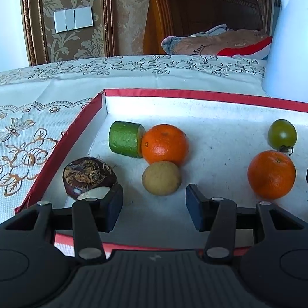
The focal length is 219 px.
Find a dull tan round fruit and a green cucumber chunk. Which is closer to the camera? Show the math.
Dull tan round fruit: pixel (161, 178), depth ≈ 16.5 cm
Green cucumber chunk: pixel (124, 139), depth ≈ 19.9 cm
Compare the depths: 16.5 < 19.9
Closer: dull tan round fruit
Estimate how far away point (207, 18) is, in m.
1.29
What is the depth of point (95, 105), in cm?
24.7
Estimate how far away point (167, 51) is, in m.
1.05
